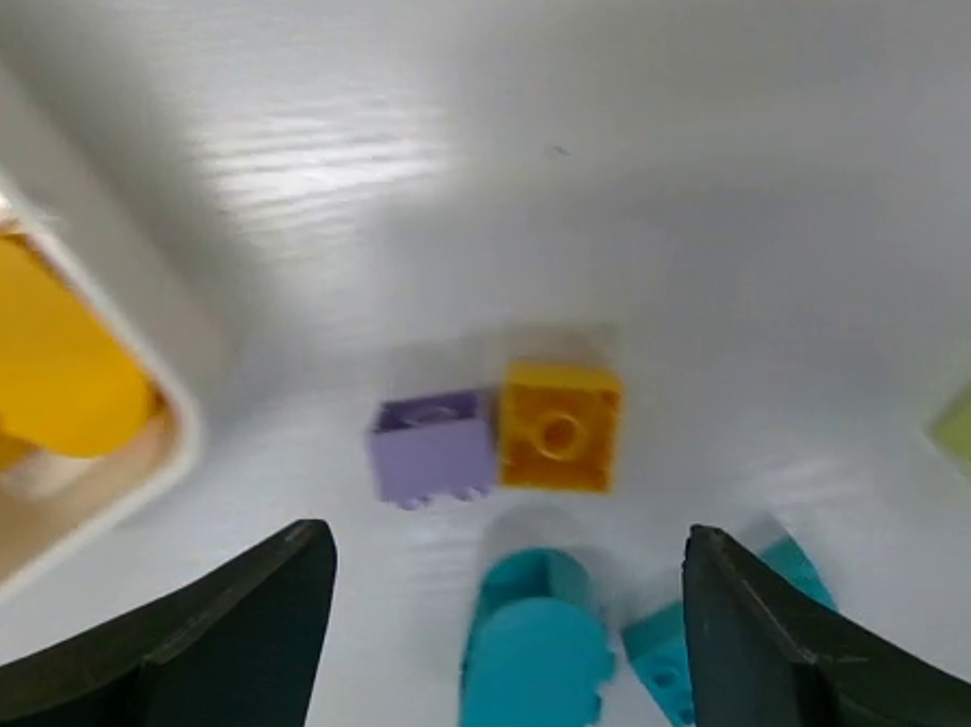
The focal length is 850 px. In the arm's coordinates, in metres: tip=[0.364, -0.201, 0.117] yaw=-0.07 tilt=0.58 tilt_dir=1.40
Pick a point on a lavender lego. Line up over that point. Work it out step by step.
Lavender lego: pixel (429, 442)
Where the gripper would land: (486, 425)
Gap right in the picture ≈ -0.015 m
Gap up in the picture ≈ -0.004 m
Picture right, in the arm's axes = (cos(yaw), sin(yaw)) = (cos(-0.07), sin(-0.07)) = (0.998, -0.070)
Picture up, in the arm's axes = (-sin(yaw), cos(yaw)) = (0.070, 0.998)
Move = gap right · picture right + gap up · picture up = -0.015 · (0.998, -0.070) + (-0.004) · (0.070, 0.998) = (-0.015, -0.003) m
Goal = tip + move = (0.364, -0.201) + (-0.015, -0.003) = (0.349, -0.204) m
Length of the move = √((-0.015)² + (-0.003)²) = 0.015 m
Lined up already (within 0.02 m)? 0.015 < 0.02, so yes
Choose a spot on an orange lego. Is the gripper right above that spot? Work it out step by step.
Orange lego: pixel (559, 414)
Where the gripper would land: (486, 425)
Gap right in the picture ≈ 0.020 m
Gap up in the picture ≈ 0.000 m
Picture right, in the arm's axes = (cos(yaw), sin(yaw)) = (cos(-0.07), sin(-0.07)) = (0.998, -0.070)
Picture up, in the arm's axes = (-sin(yaw), cos(yaw)) = (0.070, 0.998)
Move = gap right · picture right + gap up · picture up = 0.020 · (0.998, -0.070) + 0.000 · (0.070, 0.998) = (0.020, -0.001) m
Goal = tip + move = (0.364, -0.201) + (0.020, -0.001) = (0.384, -0.202) m
Length of the move = √(0.020² + (-0.001)²) = 0.02002 m
Lined up (within 0.02 m)? 0.02002 ≥ 0.02, so no
